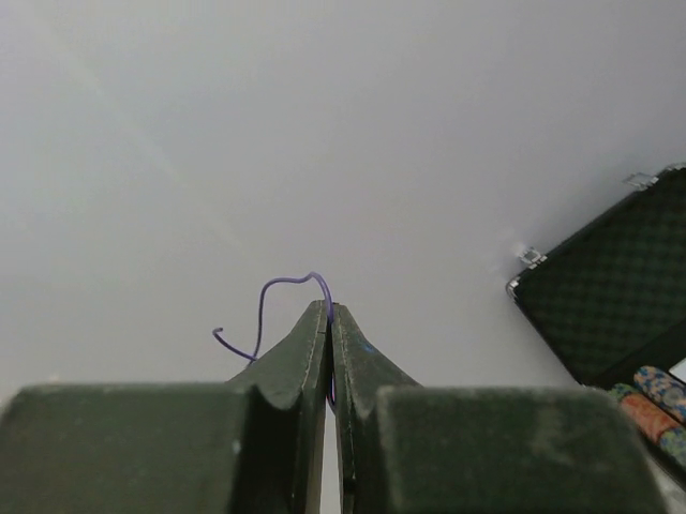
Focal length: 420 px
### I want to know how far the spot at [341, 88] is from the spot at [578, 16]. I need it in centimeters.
Approximately 33.7cm.

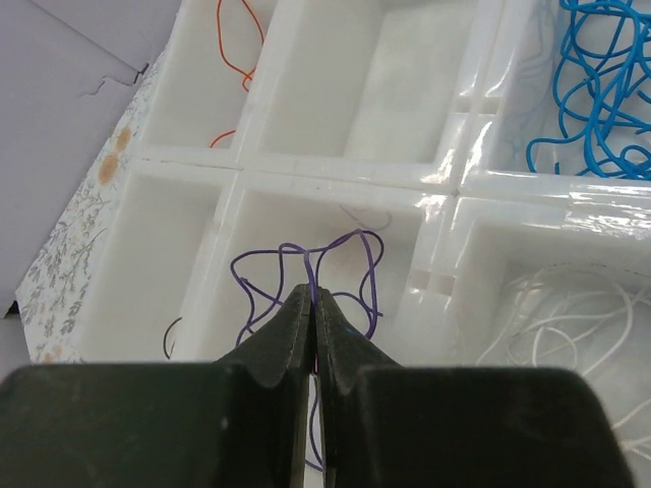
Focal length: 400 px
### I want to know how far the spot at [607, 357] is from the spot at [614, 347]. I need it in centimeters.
Approximately 0.7cm.

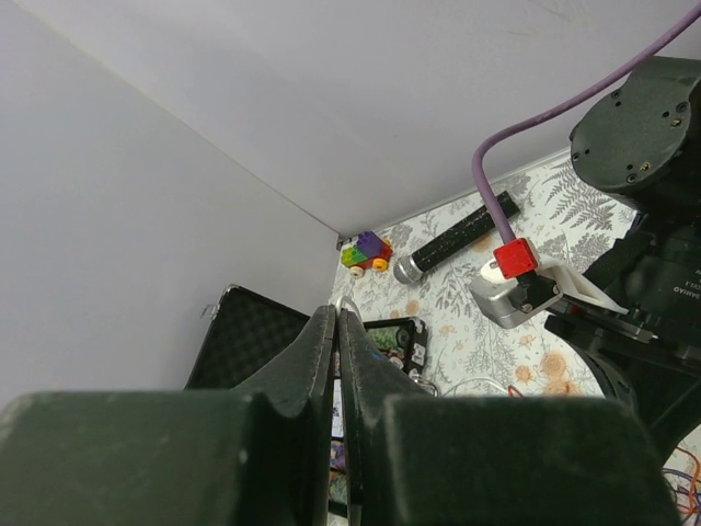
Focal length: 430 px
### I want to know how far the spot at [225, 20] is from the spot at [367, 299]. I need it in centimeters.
Approximately 52.3cm.

